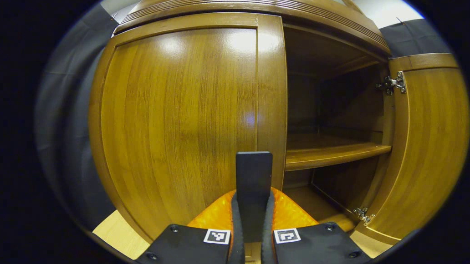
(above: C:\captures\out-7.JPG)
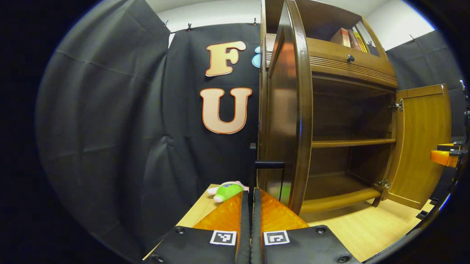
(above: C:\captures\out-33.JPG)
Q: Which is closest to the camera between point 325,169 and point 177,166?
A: point 325,169
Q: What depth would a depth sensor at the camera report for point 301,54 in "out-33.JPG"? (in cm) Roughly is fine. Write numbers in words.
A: twelve centimetres
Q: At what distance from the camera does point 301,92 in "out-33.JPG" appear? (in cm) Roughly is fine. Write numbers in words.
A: twelve centimetres
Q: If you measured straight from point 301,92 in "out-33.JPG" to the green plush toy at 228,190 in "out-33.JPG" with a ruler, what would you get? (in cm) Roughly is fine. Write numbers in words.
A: sixty-one centimetres
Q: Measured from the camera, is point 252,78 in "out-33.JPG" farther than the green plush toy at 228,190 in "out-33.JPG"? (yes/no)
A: yes
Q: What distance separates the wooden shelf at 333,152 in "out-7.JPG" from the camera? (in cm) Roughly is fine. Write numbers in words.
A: twenty-one centimetres
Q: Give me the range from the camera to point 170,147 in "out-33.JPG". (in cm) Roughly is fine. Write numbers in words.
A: eighty-seven centimetres
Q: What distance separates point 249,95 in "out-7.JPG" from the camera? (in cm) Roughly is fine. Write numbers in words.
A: fifteen centimetres
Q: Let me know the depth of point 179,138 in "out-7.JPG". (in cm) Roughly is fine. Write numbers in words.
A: fifteen centimetres
